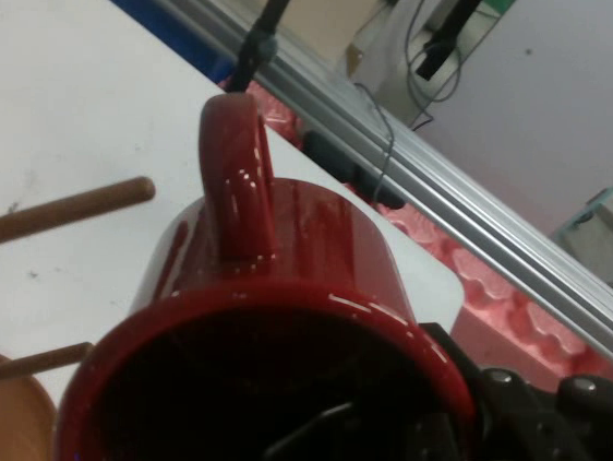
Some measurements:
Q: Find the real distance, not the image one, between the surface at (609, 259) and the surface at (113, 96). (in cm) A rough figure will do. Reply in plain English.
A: Straight-line distance, the surface at (609, 259) to the surface at (113, 96): 154 centimeters.
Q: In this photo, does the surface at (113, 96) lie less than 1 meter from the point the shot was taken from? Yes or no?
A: yes
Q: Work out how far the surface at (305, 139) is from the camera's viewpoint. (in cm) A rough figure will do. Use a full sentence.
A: The surface at (305, 139) appears at a camera distance of 100 centimeters.
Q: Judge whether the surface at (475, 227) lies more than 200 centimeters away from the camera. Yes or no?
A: no
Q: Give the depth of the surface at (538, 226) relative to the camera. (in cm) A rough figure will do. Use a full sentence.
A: Relative to the camera, the surface at (538, 226) sits at a depth of 111 centimeters.
